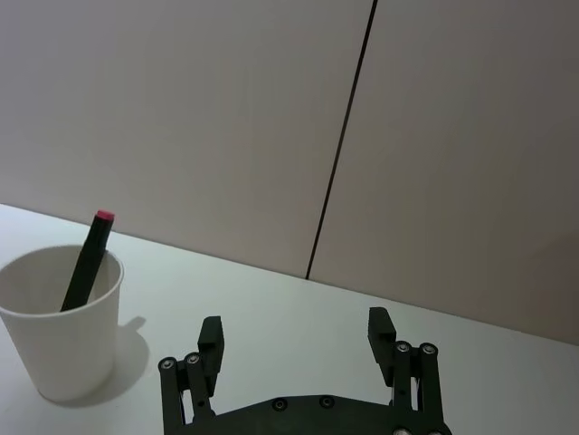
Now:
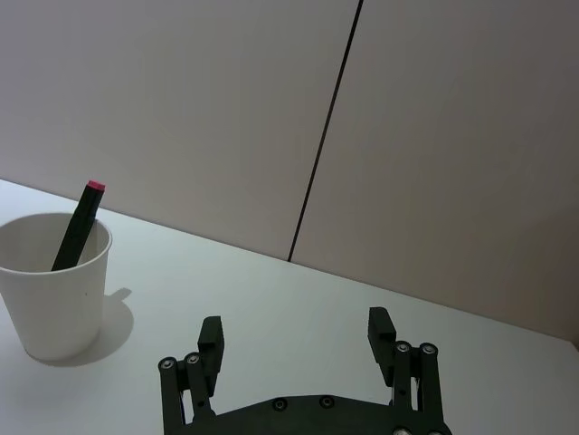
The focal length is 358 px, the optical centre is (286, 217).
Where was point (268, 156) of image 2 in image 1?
[281, 172]
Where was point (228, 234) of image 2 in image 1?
[243, 253]
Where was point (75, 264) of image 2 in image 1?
[85, 302]
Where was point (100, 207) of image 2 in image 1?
[113, 232]
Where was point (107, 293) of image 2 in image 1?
[120, 323]
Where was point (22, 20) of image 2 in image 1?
[27, 48]
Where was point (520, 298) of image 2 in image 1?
[556, 310]
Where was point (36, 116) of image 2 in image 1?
[44, 142]
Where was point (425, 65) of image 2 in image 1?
[444, 71]
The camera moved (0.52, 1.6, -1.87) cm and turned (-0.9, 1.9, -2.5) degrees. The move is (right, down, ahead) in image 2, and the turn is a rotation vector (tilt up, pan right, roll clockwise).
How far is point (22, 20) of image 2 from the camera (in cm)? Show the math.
Same point in image 1: (27, 48)
Lens distortion: small
With the camera's turn undone = (27, 48) rotated by (0.9, -1.9, 2.5) degrees = (14, 25)
Parallax in x = 14 - 22 = -8 px, too small to triangulate
Estimated depth ~ 42.4 cm
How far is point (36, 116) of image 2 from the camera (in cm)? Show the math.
Same point in image 1: (44, 142)
Lens distortion: small
With the camera's turn undone = (44, 142) rotated by (0.9, -1.9, 2.5) degrees = (29, 123)
Parallax in x = 29 - 36 = -7 px, too small to triangulate
Estimated depth ~ 48.1 cm
